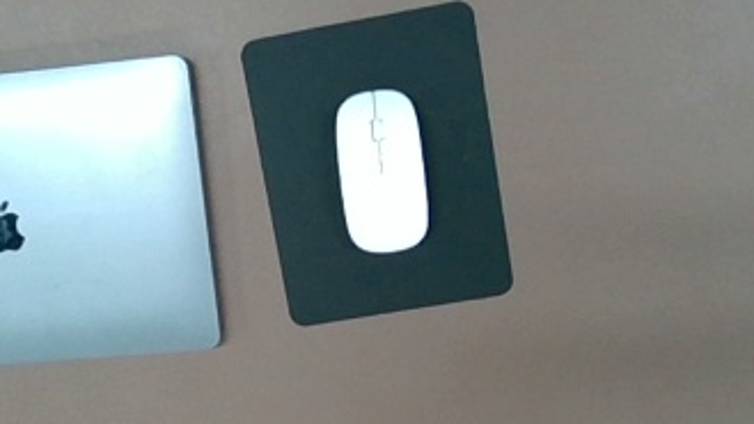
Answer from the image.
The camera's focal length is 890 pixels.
[request] Determine the length of the mouse at (381,150).
[reply] Approximately 115 mm.
[request] Am I right that the mouse at (381,150) is wider than 70 mm?
[reply] No
[request] What depth does the camera see the silver laptop at (14,216) at?
[reply] I'd say 647 mm.
[request] Find the depth of the mouse at (381,150).
[reply] It's 617 mm away.
